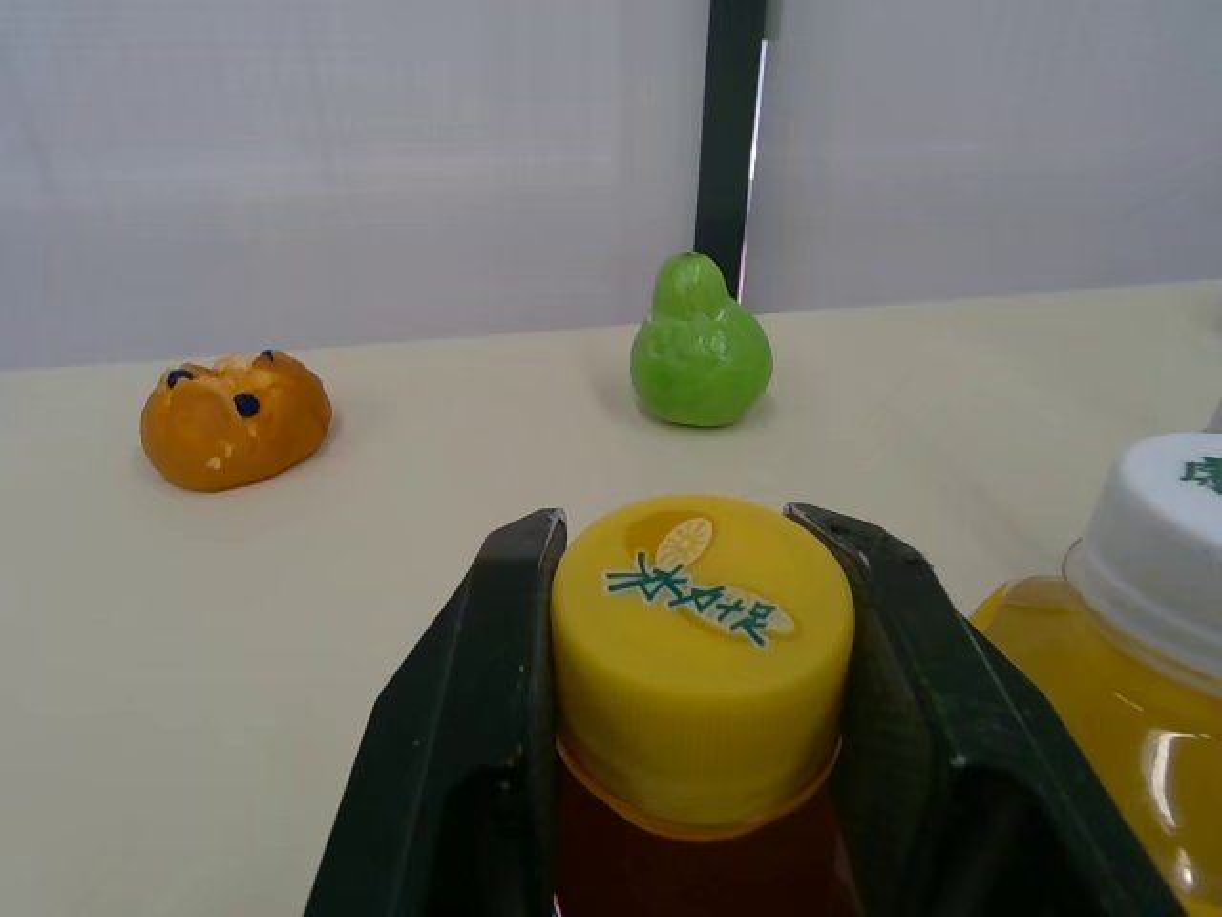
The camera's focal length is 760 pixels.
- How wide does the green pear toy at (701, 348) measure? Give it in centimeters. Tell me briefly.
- My estimate is 7.1 cm.
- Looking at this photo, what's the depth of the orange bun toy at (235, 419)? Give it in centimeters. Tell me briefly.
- Maybe 34.0 cm.
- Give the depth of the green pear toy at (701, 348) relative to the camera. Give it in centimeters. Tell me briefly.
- Roughly 37.2 cm from the viewpoint.
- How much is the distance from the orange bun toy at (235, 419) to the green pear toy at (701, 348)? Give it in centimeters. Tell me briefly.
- About 22.0 cm.
